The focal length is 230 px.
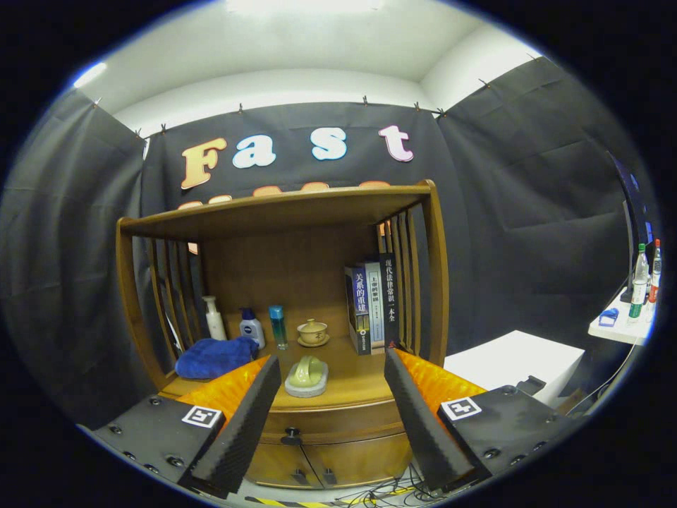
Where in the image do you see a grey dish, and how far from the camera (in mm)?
(307, 375), 329 mm

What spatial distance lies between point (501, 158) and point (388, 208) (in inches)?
40.25

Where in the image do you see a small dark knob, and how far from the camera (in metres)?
[293,432], 0.263 metres

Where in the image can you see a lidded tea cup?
(313,331)

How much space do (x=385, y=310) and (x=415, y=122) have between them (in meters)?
1.28

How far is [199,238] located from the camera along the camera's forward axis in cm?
48.5

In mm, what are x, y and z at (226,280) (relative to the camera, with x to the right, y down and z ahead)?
(-309, 82, 580)

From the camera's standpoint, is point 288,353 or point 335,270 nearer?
point 288,353

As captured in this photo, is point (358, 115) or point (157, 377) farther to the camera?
point (358, 115)

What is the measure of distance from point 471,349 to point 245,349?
0.67 metres

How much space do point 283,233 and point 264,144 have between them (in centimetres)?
68.5

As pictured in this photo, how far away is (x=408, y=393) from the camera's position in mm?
85

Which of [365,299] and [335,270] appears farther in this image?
[335,270]

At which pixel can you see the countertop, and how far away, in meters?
(358, 384), 0.345 meters

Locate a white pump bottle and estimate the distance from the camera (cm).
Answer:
[214,318], 50.5 cm

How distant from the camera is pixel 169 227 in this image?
0.32 m

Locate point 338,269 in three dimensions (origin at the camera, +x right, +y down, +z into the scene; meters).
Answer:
(0.001, 0.049, 0.622)

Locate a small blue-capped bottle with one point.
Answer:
(252, 327)

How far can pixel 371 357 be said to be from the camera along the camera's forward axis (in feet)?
1.50

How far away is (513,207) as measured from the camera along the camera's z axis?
33.99 inches

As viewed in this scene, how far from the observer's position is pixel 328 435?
281mm

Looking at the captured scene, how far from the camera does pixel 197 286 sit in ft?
1.70

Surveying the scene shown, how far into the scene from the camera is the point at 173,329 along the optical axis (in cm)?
37.8
